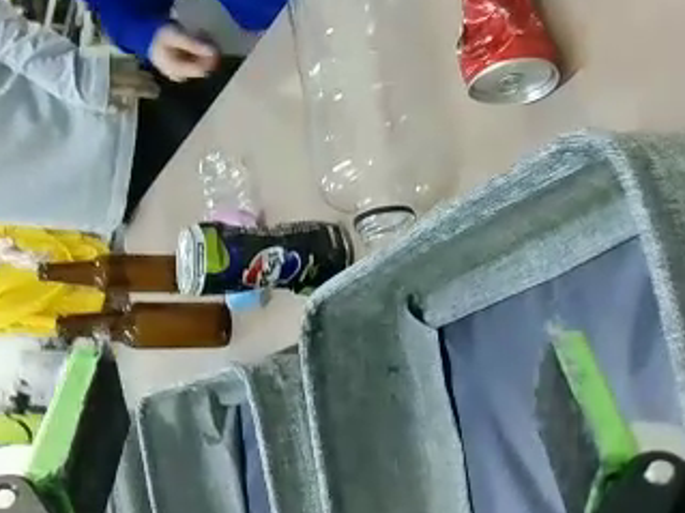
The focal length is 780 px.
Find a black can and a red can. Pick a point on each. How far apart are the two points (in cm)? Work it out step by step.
Black can: at (224, 258), depth ≈ 57.5 cm
Red can: at (509, 59), depth ≈ 39.4 cm
Difference across the image ≈ 21.1 cm
Depth difference = 57.5 − 39.4 = 18.1 cm
Total distance = √(difference across the image² + depth difference²) = √(21.1² + 18.1²) = 27.8 cm
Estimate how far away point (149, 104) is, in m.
1.231
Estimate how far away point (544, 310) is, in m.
0.407
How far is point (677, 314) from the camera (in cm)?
24.7
